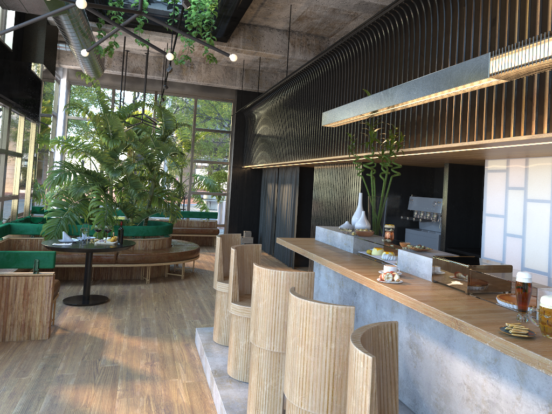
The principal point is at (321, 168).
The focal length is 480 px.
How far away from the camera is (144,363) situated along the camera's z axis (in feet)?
13.8

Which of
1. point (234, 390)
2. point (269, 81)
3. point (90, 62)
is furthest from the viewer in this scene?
point (269, 81)

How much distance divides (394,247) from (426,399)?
1070 mm

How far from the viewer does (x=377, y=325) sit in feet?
5.97

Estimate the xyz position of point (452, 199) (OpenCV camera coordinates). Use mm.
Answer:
(1666, 394, 6088)

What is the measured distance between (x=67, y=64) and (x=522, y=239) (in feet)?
32.7

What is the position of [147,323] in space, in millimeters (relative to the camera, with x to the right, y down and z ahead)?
(-1952, 1732, 5368)

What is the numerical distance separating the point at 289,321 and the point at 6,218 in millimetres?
6649

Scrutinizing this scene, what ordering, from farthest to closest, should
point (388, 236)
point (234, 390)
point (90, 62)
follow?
point (90, 62), point (388, 236), point (234, 390)

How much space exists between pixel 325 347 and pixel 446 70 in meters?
1.95

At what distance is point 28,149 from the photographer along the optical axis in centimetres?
724

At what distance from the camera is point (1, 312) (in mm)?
4540

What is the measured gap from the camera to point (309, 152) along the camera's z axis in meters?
7.52

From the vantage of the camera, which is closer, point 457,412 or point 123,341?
point 457,412

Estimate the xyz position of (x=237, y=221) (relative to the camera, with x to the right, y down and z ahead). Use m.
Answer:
(-2.16, 1.36, 12.36)

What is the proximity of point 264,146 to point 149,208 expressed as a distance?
289 cm

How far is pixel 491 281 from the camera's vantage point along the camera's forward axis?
2.62 meters

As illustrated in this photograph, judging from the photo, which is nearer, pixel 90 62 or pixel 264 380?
pixel 264 380

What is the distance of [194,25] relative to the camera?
286 inches

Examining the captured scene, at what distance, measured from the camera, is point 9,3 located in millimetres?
4923

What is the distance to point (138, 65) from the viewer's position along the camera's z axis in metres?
11.0

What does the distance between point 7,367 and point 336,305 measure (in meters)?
3.39

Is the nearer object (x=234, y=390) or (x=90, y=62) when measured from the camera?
(x=234, y=390)
